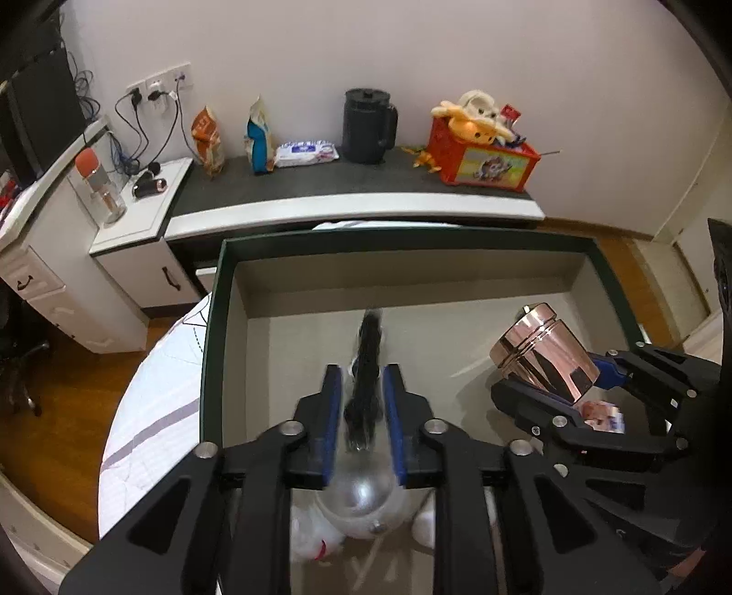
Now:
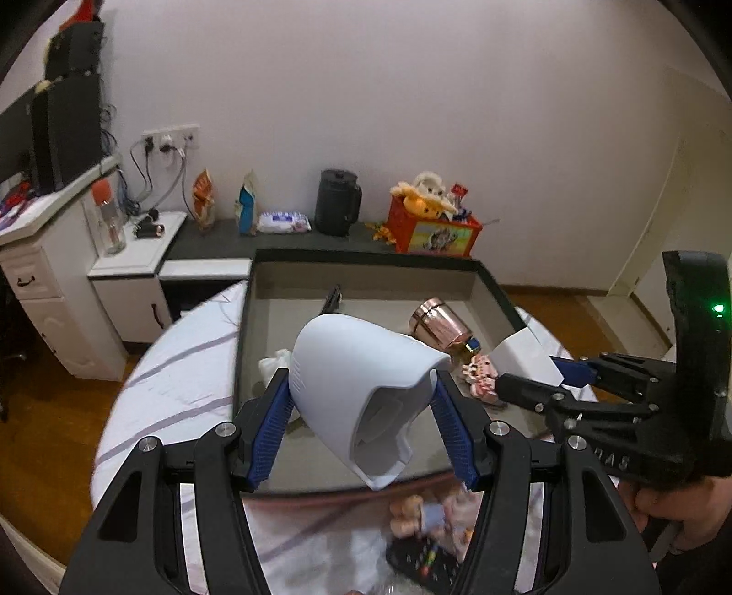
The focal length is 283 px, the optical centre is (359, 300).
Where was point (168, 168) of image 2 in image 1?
[162, 114]
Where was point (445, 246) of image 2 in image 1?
[497, 175]
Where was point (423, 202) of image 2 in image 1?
[474, 125]
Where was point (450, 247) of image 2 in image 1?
[503, 177]
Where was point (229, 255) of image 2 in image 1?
[242, 200]
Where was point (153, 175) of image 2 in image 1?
[147, 126]
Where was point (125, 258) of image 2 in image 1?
[126, 224]
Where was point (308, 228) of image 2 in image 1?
[335, 157]
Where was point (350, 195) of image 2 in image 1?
[383, 116]
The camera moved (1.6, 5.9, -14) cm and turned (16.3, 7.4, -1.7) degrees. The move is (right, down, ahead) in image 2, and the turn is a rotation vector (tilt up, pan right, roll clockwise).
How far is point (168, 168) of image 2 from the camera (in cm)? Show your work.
Same point in image 1: (162, 114)
Lens distortion: too large to triangulate
Depth ≈ 79.4 cm
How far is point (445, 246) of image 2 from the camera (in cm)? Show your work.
Same point in image 1: (497, 175)
Lens distortion: too large to triangulate
Depth ≈ 104.1 cm
